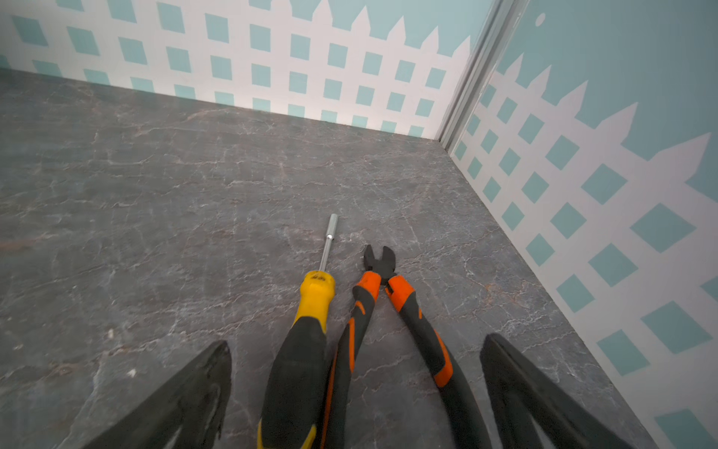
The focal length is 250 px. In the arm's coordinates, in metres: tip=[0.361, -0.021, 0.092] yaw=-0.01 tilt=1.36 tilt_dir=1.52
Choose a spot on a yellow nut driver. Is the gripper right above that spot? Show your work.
Yellow nut driver: pixel (316, 290)
Spot straight below the gripper: (330, 415)
Gap right in the image ~ -0.017 m
Gap up in the image ~ 0.068 m
Image right, in the arm's axes = (cos(yaw), sin(yaw)) = (cos(-0.01), sin(-0.01)) = (1.000, -0.010)
Image up, in the arm's axes = (-sin(yaw), cos(yaw)) = (0.010, 1.000)
Move = gap right * image right + gap up * image up = -0.017 * (1.000, -0.010) + 0.068 * (0.010, 1.000) = (-0.016, 0.068) m
Target = tip + move = (0.361, -0.021) + (-0.016, 0.068) = (0.345, 0.047) m
Length of the move = sqrt((-0.016)**2 + 0.068**2) = 0.070 m
Lined up (within 0.02 m)? 0.070 >= 0.02, so no
